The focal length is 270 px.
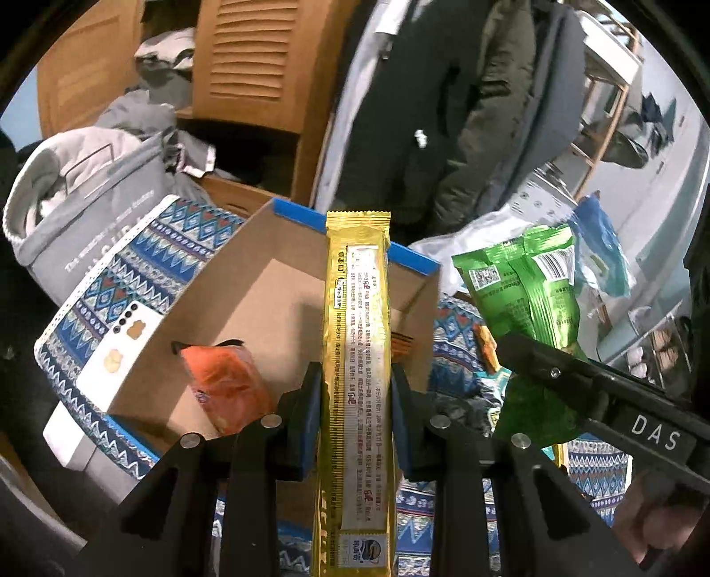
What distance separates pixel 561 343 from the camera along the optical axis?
10.4cm

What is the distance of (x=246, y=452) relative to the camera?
0.06 metres

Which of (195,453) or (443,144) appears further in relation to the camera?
(443,144)

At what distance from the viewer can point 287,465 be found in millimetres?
64

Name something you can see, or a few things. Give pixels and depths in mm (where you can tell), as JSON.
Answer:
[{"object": "open cardboard box", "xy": [266, 283], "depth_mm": 370}, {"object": "orange snack pack", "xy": [226, 386], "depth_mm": 213}, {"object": "long gold snack packet", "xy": [358, 355], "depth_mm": 113}, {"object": "white phone", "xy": [120, 350]}, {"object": "grey bag", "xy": [89, 195]}]

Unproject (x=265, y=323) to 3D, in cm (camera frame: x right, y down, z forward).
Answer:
(-11.3, 3.1, 33.5)

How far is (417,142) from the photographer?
48.3 cm

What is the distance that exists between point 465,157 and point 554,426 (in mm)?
480

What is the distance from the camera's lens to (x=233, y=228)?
413 mm

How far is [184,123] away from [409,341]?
0.97 m

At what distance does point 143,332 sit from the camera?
282mm

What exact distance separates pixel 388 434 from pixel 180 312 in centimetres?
21.4

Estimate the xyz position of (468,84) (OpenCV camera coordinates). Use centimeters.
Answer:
(22.6, -42.3, 37.5)

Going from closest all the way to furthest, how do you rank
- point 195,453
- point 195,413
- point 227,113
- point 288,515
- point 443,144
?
point 195,453 → point 288,515 → point 195,413 → point 443,144 → point 227,113

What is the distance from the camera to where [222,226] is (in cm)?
41.1

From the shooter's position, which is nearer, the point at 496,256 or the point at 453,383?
the point at 496,256

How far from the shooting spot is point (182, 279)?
1.136ft

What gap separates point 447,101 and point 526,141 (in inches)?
6.99
